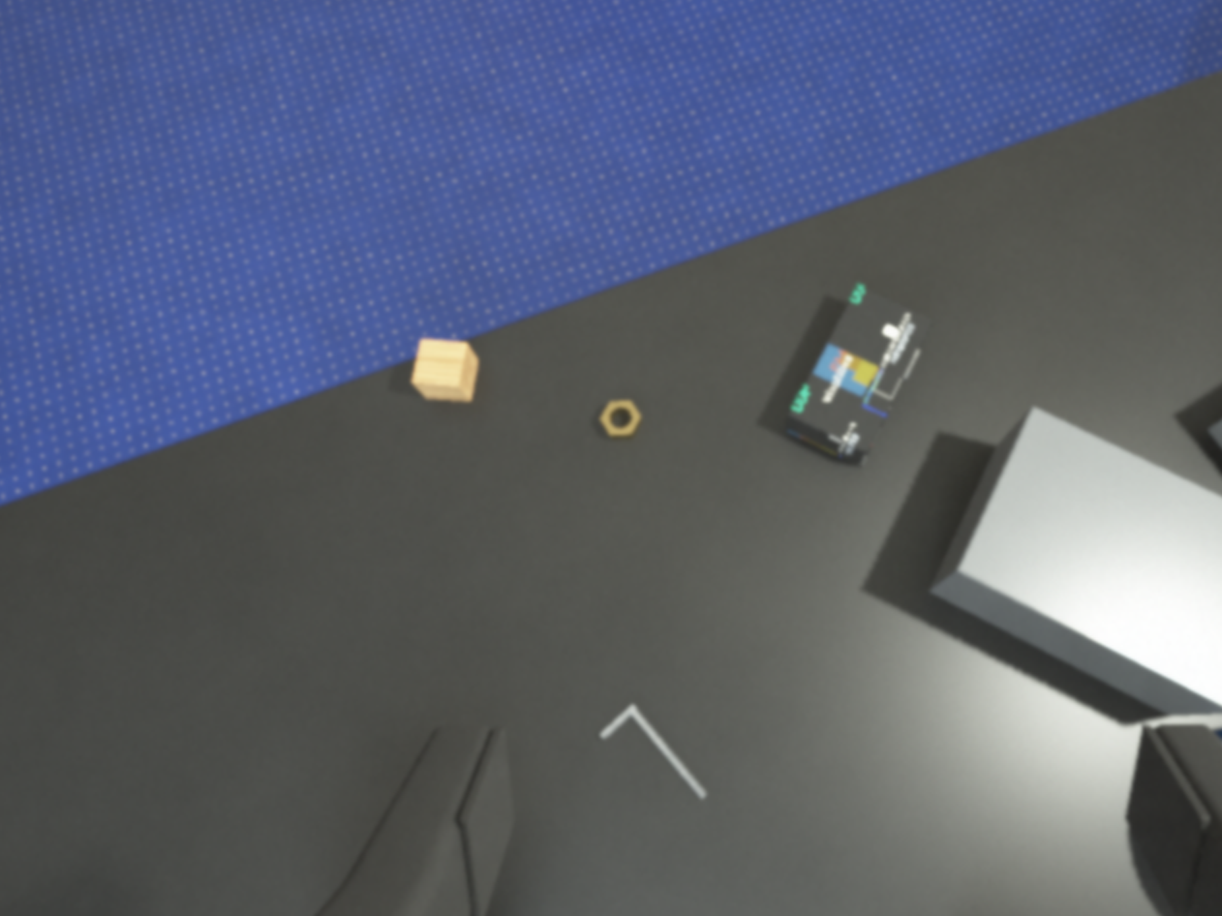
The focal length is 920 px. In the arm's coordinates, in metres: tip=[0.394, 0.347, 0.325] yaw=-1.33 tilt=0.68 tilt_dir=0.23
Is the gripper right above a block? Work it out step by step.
Block: pixel (445, 371)
Where the gripper would land if it went straight down: (760, 748)
Offset right in the image ≈ -0.144 m
Offset up in the image ≈ 0.164 m
Image right, in the arm's axes = (cos(yaw), sin(yaw)) = (cos(-1.33), sin(-1.33)) = (0.238, -0.971)
Image up, in the arm's axes = (-sin(yaw), cos(yaw)) = (0.971, 0.238)
Move = offset right × image right + offset up × image up = -0.144 × (0.238, -0.971) + 0.164 × (0.971, 0.238) = (0.125, 0.179) m
Goal = tip + move = (0.394, 0.347) + (0.125, 0.179) = (0.519, 0.526) m
Length of the move = √(0.125² + 0.179²) = 0.218 m
Lined up (within 0.02 m)? 0.218 ≥ 0.02, so no
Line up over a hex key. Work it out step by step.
Hex key: pixel (658, 743)
Where the gripper would land if it went straight down: (760, 748)
Offset right in the image ≈ -0.044 m
Offset up in the image ≈ 0.002 m
Image right, in the arm's axes = (cos(yaw), sin(yaw)) = (cos(-1.33), sin(-1.33)) = (0.238, -0.971)
Image up, in the arm's axes = (-sin(yaw), cos(yaw)) = (0.971, 0.238)
Move = offset right × image right + offset up × image up = -0.044 × (0.238, -0.971) + 0.002 × (0.971, 0.238) = (-0.009, 0.043) m
Goal = tip + move = (0.394, 0.347) + (-0.009, 0.043) = (0.385, 0.390) m
Length of the move = √((-0.009)² + 0.043²) = 0.044 m
Lined up before moving (within 0.02 m)? 0.044 ≥ 0.02, so no
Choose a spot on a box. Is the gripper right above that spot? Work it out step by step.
Box: pixel (1117, 567)
Where the gripper would land if it went straight down: (760, 748)
Offset right in the image ≈ 0.139 m
Offset up in the image ≈ 0.068 m
Image right, in the arm's axes = (cos(yaw), sin(yaw)) = (cos(-1.33), sin(-1.33)) = (0.238, -0.971)
Image up, in the arm's axes = (-sin(yaw), cos(yaw)) = (0.971, 0.238)
Move = offset right × image right + offset up × image up = 0.139 × (0.238, -0.971) + 0.068 × (0.971, 0.238) = (0.099, -0.119) m
Goal = tip + move = (0.394, 0.347) + (0.099, -0.119) = (0.493, 0.228) m
Length of the move = √(0.099² + (-0.119)²) = 0.155 m
Lined up (within 0.02 m)? 0.155 ≥ 0.02, so no
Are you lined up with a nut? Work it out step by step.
Nut: pixel (613, 412)
Where the gripper would land if it went straight down: (760, 748)
Offset right in the image ≈ -0.068 m
Offset up in the image ≈ 0.150 m
Image right, in the arm's axes = (cos(yaw), sin(yaw)) = (cos(-1.33), sin(-1.33)) = (0.238, -0.971)
Image up, in the arm's axes = (-sin(yaw), cos(yaw)) = (0.971, 0.238)
Move = offset right × image right + offset up × image up = -0.068 × (0.238, -0.971) + 0.150 × (0.971, 0.238) = (0.129, 0.102) m
Goal = tip + move = (0.394, 0.347) + (0.129, 0.102) = (0.523, 0.449) m
Length of the move = √(0.129² + 0.102²) = 0.164 m
Lined up (within 0.02 m)? 0.164 ≥ 0.02, so no
